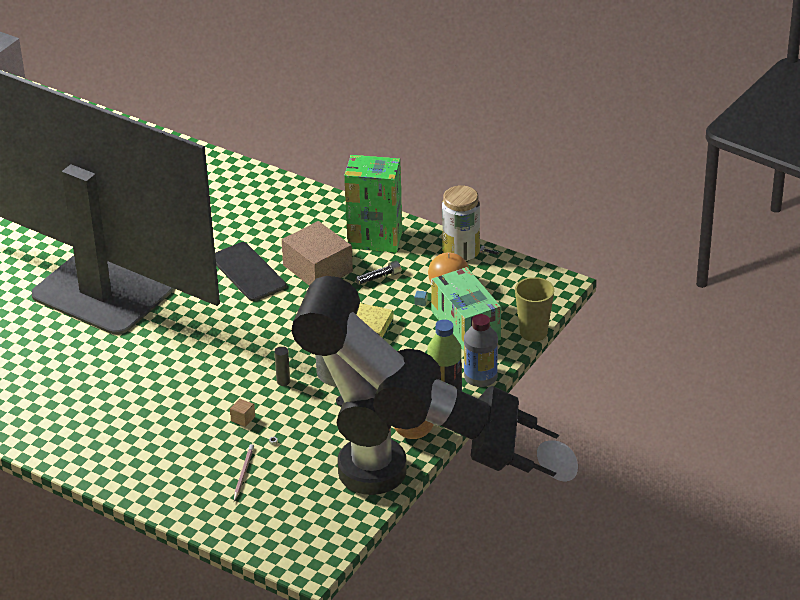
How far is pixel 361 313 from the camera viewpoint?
3.807m

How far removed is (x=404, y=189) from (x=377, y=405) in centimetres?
243.5

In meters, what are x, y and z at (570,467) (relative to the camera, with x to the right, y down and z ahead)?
(0.269, 0.265, 3.389)

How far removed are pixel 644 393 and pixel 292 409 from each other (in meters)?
1.583

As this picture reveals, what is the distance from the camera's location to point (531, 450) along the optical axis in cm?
489.7

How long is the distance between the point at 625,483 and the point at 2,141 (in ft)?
5.616

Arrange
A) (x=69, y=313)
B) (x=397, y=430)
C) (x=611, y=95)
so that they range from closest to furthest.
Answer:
1. (x=397, y=430)
2. (x=69, y=313)
3. (x=611, y=95)

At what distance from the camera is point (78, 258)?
3837mm

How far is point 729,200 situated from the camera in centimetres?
562.1

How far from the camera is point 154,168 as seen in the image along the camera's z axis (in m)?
3.619

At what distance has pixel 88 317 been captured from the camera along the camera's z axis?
383.7 centimetres

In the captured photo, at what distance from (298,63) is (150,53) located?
43.8 centimetres

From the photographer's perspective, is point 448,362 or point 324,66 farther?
point 324,66

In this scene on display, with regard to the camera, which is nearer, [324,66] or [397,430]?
[397,430]

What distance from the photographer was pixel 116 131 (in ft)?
11.881

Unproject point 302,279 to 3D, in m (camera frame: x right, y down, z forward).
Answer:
(-0.178, -0.037, 3.920)

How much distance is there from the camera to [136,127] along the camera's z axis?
11.764 ft
